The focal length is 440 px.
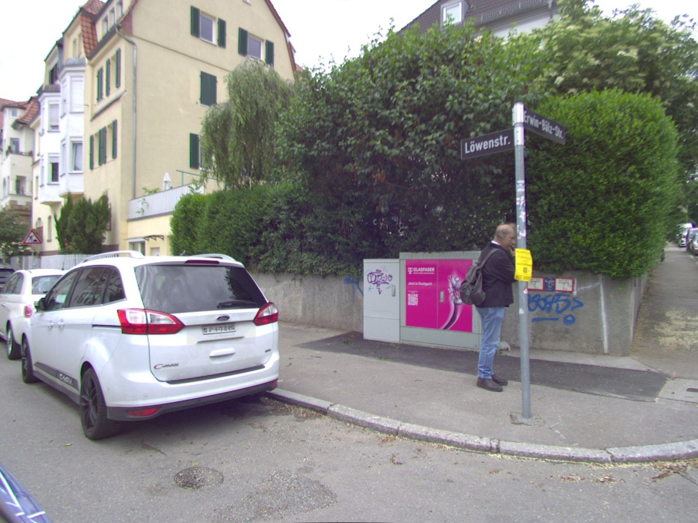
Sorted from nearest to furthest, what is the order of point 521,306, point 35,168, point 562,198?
point 521,306
point 562,198
point 35,168

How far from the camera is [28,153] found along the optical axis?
117ft

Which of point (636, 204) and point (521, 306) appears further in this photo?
point (636, 204)

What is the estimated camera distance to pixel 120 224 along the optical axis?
63.8ft

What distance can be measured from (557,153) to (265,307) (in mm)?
4579

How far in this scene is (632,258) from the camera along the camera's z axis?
5.82 meters

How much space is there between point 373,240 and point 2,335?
6604 mm

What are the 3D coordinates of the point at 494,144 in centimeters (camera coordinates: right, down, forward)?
(143, -112, 430)

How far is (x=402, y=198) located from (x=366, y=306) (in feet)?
7.04

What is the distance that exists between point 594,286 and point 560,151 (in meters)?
1.91

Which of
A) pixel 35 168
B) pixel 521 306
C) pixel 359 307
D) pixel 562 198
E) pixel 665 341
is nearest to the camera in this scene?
pixel 521 306

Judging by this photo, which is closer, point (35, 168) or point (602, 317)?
point (602, 317)

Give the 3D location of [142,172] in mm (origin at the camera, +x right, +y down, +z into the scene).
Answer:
(-9566, -4019, 20125)

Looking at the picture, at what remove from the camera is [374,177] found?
19.5 feet

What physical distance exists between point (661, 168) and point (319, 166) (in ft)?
16.3

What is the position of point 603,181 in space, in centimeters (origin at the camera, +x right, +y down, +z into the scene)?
(343, -106, 589)

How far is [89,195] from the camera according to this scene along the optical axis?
2253 cm

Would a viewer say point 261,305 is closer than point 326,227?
Yes

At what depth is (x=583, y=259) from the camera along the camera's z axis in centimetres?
613

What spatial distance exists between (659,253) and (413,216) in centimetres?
329

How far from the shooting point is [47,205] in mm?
28482

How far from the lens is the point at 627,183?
19.1ft

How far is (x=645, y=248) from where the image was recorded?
5809 millimetres
